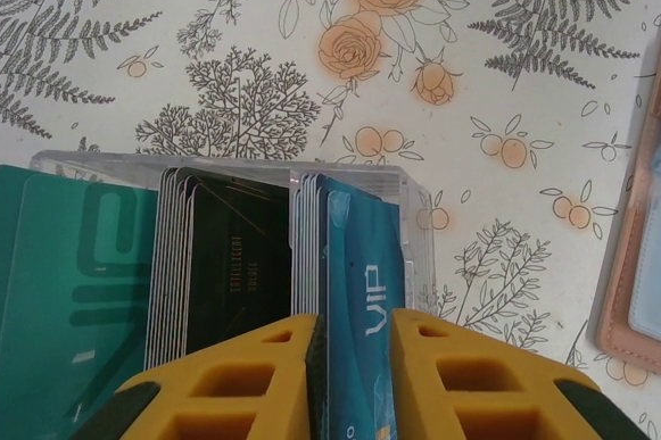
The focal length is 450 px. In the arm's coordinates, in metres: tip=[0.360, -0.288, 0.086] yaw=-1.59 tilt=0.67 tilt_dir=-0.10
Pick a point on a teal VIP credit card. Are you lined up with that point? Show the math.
Teal VIP credit card: at (369, 282)
Spot straight below the gripper: (349, 317)
Gap right in the picture ≈ 0.006 m
Gap up in the picture ≈ 0.010 m
Picture right, in the arm's axes = (cos(yaw), sin(yaw)) = (cos(-1.59), sin(-1.59)) = (-0.019, -1.000)
Picture up, in the arm's axes = (-sin(yaw), cos(yaw)) = (1.000, -0.019)
Move = gap right × picture right + gap up × picture up = 0.006 × (-0.019, -1.000) + 0.010 × (1.000, -0.019) = (0.010, -0.006) m
New position = tip + move = (0.360, -0.288) + (0.010, -0.006) = (0.370, -0.294) m
Distance to move = √(0.010² + (-0.006)²) = 0.012 m
Lined up (within 0.02 m)? 0.012 < 0.02, so yes
